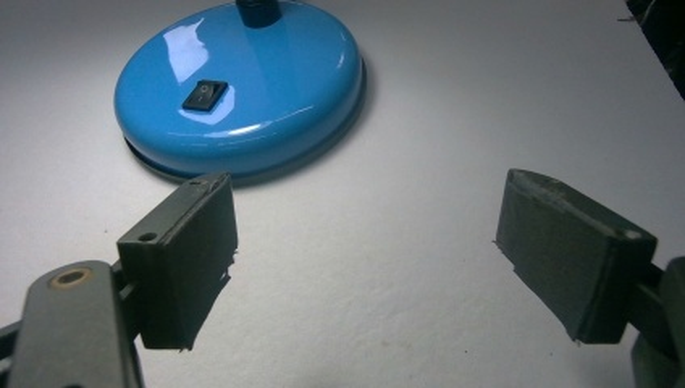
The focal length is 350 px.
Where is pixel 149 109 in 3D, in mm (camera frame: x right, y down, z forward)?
(-97, -43, 176)

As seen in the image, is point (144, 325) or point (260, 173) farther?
point (260, 173)

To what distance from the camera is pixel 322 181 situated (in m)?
0.172

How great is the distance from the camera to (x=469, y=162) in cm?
17.1

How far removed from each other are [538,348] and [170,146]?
174 mm

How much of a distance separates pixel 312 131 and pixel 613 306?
13.4 centimetres

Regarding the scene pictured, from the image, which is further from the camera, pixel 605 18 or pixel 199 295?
pixel 605 18

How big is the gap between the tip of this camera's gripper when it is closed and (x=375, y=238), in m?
0.042

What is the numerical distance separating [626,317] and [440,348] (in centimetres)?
6.9

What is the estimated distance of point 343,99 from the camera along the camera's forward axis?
178mm

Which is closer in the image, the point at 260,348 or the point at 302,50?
the point at 260,348

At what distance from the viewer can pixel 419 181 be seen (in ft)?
0.548

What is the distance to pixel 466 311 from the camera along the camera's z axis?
131 mm

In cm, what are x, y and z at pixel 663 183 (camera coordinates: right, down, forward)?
(14.3, -0.4, 15.5)

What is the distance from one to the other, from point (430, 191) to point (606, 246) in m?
0.101

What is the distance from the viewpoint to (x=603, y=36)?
21.9cm

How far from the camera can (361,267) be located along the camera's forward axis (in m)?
0.145

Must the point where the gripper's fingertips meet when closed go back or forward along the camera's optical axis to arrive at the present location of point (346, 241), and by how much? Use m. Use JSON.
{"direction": "forward", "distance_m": 0.040}

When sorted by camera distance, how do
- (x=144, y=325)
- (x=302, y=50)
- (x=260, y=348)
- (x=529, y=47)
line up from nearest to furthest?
(x=144, y=325) → (x=260, y=348) → (x=302, y=50) → (x=529, y=47)

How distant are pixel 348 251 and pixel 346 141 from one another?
0.208ft

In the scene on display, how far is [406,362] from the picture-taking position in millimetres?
123

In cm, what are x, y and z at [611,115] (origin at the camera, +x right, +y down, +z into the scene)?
(14.0, -4.0, 18.1)

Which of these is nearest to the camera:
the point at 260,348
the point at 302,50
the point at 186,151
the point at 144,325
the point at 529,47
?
the point at 144,325

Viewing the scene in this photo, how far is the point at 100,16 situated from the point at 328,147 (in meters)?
0.261

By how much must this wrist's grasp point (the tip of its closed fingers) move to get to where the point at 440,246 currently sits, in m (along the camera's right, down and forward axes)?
(0.032, 0.016, 0.035)

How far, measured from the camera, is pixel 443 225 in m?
0.153

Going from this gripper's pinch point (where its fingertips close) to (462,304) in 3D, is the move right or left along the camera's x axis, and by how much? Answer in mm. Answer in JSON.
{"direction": "right", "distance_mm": 37}
